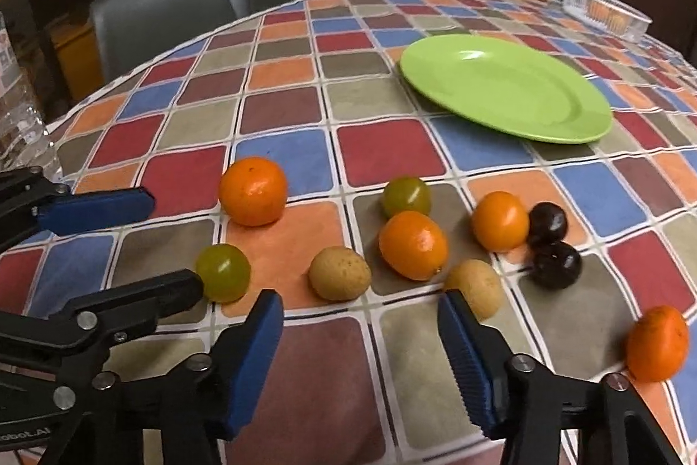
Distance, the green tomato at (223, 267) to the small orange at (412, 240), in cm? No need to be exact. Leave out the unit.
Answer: 9
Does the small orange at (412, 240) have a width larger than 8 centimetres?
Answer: no
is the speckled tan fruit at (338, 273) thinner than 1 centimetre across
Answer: no
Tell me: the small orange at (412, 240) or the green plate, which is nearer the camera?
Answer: small orange
